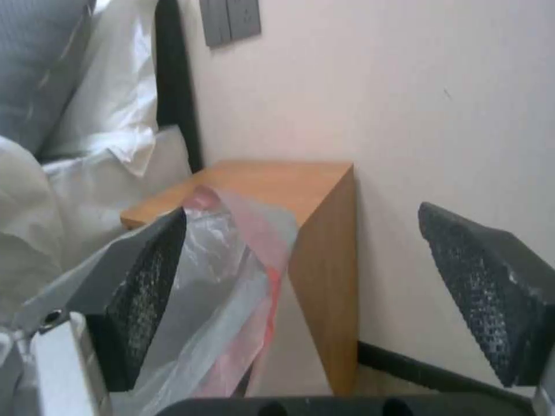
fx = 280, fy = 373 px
<question>The point at 425,160 is less than 100 centimeters from camera, true? Answer yes or no.</question>
<answer>Yes.</answer>
<question>What is the depth value of the point at 348,204?</question>
<answer>61 centimeters.</answer>
<question>How far is the point at 44,149 from me, looking through this camera?</question>
<answer>67 centimeters.</answer>
<question>Is the distance from the camera to the point at 393,138 greater than the distance to the point at 151,134? Answer yes or no.</question>
<answer>No.</answer>
<question>how about the point at 347,244, is it farther than 100 centimeters from the camera
Answer yes or no.</question>
<answer>No.</answer>
<question>What's the camera's distance to the point at 395,267?</question>
<answer>66 centimeters.</answer>
<question>How long would a straight line from the point at 425,160 to the point at 44,149 be?</question>
<answer>88 centimeters.</answer>
